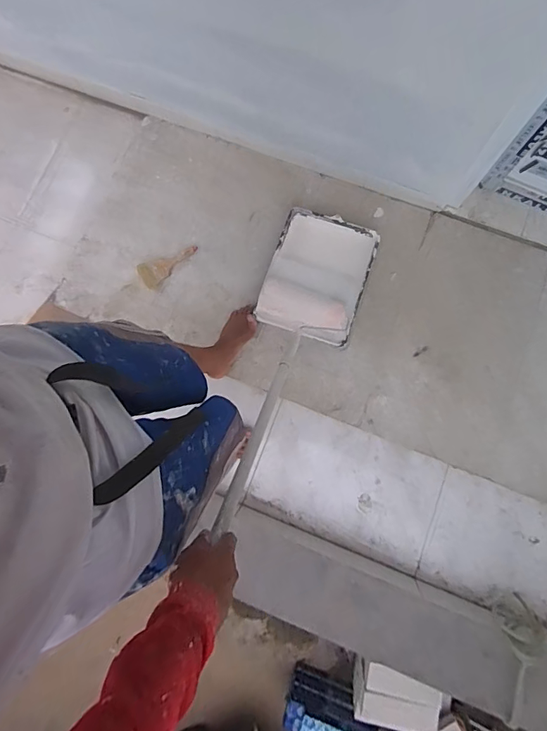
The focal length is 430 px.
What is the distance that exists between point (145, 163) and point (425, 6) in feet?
3.310

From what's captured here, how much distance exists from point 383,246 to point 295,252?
0.265m

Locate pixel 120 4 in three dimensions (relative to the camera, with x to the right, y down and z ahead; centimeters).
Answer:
(-34.5, -81.2, 85.9)

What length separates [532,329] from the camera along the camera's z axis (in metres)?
1.150

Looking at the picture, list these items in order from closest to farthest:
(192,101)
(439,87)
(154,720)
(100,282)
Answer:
(154,720) → (439,87) → (192,101) → (100,282)

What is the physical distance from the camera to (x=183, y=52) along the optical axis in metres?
0.929

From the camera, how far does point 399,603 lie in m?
1.143

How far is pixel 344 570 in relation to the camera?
1155 mm

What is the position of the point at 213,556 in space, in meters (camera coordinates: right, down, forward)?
(-0.066, 0.211, 0.553)

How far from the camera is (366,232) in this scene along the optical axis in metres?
1.163

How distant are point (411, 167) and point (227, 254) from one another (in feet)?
1.983

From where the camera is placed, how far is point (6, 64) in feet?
4.678

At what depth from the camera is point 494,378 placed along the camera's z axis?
3.832 ft

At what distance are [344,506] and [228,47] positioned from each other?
3.882 feet

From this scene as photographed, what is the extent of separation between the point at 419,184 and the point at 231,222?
585 mm

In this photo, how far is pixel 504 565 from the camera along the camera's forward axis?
1.198m

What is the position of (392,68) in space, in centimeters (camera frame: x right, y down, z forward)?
(23.0, -57.4, 71.4)

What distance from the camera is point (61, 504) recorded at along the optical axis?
14.70 inches

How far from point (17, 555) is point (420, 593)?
1.077m

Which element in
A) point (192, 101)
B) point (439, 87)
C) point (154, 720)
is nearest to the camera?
point (154, 720)

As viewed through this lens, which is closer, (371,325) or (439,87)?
(439,87)
